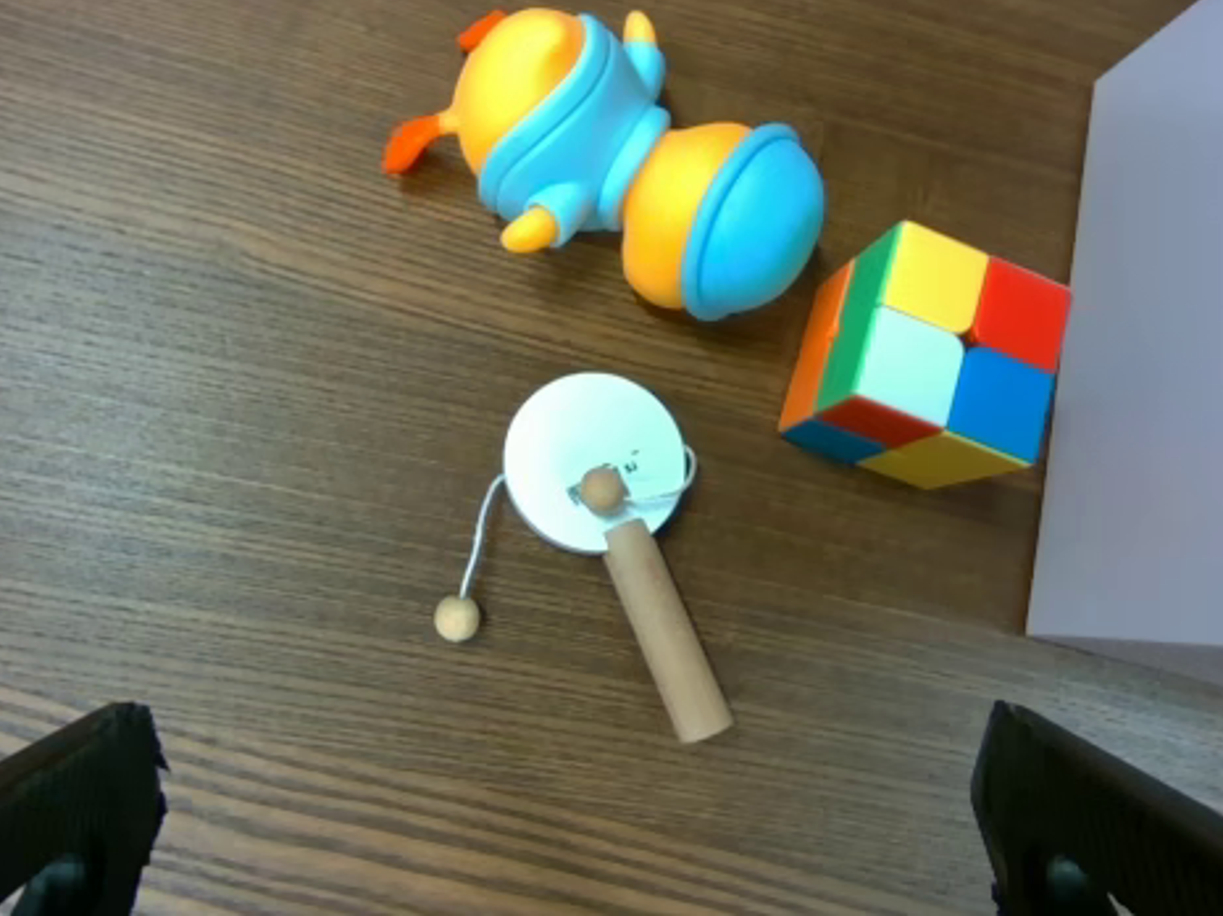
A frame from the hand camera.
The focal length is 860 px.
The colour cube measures 6.5cm across.
